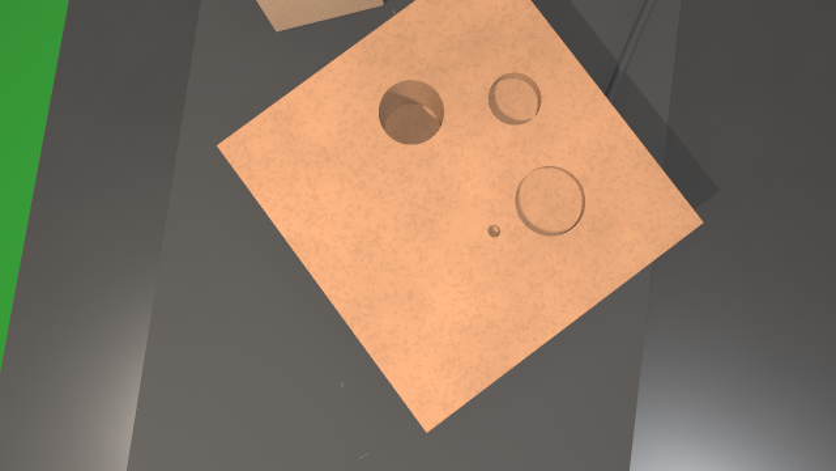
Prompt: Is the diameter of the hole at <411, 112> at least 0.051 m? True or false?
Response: false

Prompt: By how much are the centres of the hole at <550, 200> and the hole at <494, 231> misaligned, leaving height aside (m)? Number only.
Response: 0.034

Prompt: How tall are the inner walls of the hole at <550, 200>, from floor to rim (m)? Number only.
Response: 0.005

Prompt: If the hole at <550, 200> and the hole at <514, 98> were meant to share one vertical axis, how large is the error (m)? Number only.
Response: 0.058

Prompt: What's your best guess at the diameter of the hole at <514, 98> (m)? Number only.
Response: 0.029

